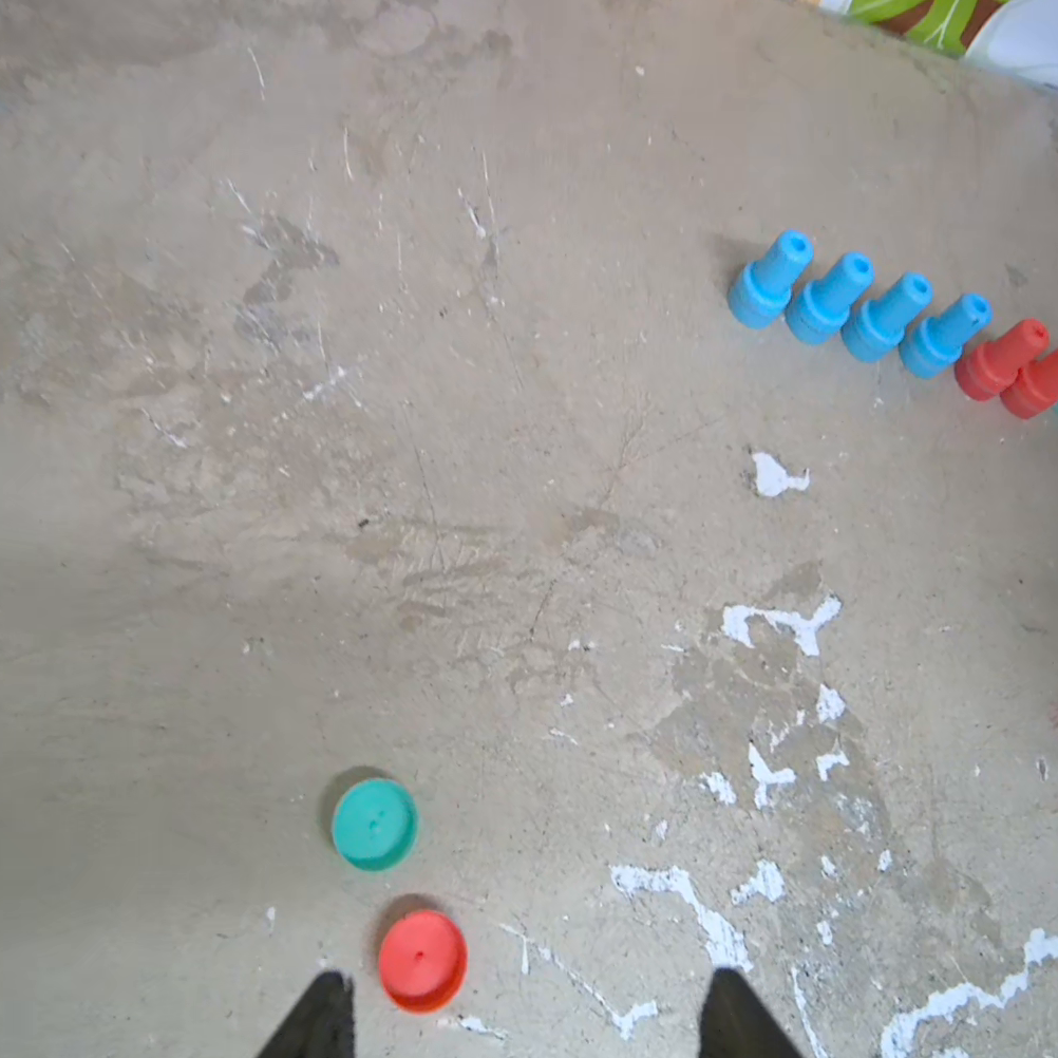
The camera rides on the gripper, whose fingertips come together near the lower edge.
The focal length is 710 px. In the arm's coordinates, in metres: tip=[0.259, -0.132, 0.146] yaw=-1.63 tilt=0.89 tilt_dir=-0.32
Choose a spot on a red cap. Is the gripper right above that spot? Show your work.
Red cap: pixel (423, 960)
Spot straight below the gripper: (400, 959)
Gap right in the image ≈ 0.007 m
Gap up in the image ≈ -0.001 m
Image right, in the arm's axes = (cos(yaw), sin(yaw)) = (cos(-1.63), sin(-1.63)) = (-0.059, -0.998)
Image up, in the arm's axes = (-sin(yaw), cos(yaw)) = (0.998, -0.059)
Move = gap right * image right + gap up * image up = 0.007 * (-0.059, -0.998) + (-0.001) * (0.998, -0.059) = (-0.001, -0.007) m
Target = tip + move = (0.259, -0.132) + (-0.001, -0.007) = (0.258, -0.139) m
Distance to move = sqrt((-0.001)^2 + (-0.007)^2) = 0.007 m
Lined up (within 0.02 m)? 0.007 < 0.02, so yes
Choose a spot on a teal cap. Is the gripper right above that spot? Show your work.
Teal cap: pixel (373, 825)
Spot straight below the gripper: (400, 959)
Gap right in the image ≈ -0.011 m
Gap up in the image ≈ 0.036 m
Image right, in the arm's axes = (cos(yaw), sin(yaw)) = (cos(-1.63), sin(-1.63)) = (-0.059, -0.998)
Image up, in the arm's axes = (-sin(yaw), cos(yaw)) = (0.998, -0.059)
Move = gap right * image right + gap up * image up = -0.011 * (-0.059, -0.998) + 0.036 * (0.998, -0.059) = (0.037, 0.009) m
Target = tip + move = (0.259, -0.132) + (0.037, 0.009) = (0.296, -0.123) m
Distance to move = sqrt(0.037^2 + 0.009^2) = 0.038 m
Lined up (within 0.02 m)? 0.038 >= 0.02, so no
